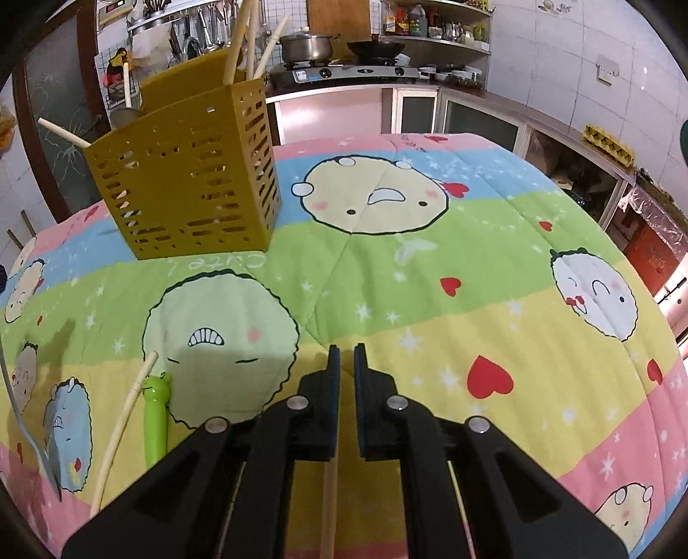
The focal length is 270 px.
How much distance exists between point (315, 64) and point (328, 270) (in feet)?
4.11

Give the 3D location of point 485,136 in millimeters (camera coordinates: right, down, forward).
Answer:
(707, -731, 1045)

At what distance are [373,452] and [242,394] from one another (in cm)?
8.9

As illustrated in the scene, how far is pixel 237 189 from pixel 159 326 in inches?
4.38

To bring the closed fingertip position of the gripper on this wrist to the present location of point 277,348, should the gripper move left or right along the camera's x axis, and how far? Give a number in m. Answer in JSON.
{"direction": "left", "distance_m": 0.040}

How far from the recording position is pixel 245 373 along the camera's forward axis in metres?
0.13

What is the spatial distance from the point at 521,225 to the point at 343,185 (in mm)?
175

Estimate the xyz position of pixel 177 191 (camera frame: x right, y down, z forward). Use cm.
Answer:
(-12.4, -6.7, 16.0)

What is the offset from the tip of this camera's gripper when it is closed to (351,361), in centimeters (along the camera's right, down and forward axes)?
(0.3, 0.6, 0.8)

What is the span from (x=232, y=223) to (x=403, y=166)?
0.19 metres

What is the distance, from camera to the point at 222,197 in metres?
0.17

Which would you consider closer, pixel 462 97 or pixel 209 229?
pixel 209 229

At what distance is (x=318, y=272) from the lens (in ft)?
0.59

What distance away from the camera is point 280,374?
13.5 centimetres

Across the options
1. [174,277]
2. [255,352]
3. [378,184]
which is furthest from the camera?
[378,184]

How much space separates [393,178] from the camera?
0.25 m

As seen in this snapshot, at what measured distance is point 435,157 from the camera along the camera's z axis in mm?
289

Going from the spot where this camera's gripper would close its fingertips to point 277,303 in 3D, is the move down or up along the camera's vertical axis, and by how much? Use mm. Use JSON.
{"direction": "up", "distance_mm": 23}

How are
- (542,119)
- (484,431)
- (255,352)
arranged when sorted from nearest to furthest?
(484,431) → (255,352) → (542,119)

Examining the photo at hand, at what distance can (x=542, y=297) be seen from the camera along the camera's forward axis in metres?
0.15

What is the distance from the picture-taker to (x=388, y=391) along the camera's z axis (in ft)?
0.29

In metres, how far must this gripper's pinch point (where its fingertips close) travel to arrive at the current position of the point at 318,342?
0.02

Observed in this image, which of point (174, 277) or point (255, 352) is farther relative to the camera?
point (174, 277)

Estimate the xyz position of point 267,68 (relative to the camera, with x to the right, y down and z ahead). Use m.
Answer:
(-0.428, -1.183, 1.062)

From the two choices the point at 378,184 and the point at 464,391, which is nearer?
the point at 464,391

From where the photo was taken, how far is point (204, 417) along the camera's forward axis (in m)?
0.12

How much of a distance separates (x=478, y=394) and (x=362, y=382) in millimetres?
70
